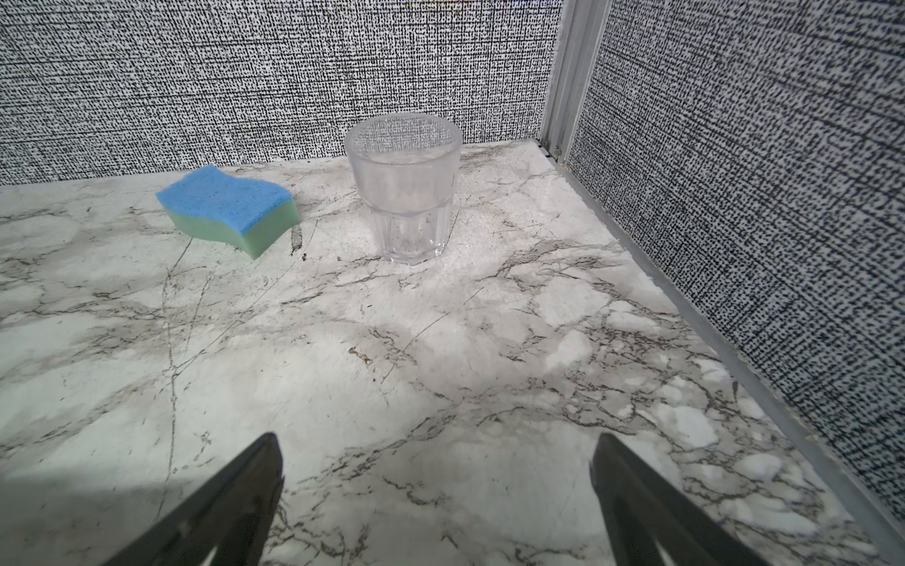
Q1. To move the green underside closer to the middle of the picture, which way would it have to go, left or right? Format: JSON
A1. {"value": "right"}

Q2. When the sponge is dragged toward the photo's centre, which side of it leads, left or right? Format: JSON
A2. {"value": "right"}

Q3. If the sponge must leave the photo by the nearest side, which way does it travel, left or right? Format: JSON
A3. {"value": "left"}

Q4. Seen from the camera, to align the gripper with the green underside, should I move the green underside right or left? Format: JSON
A4. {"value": "right"}

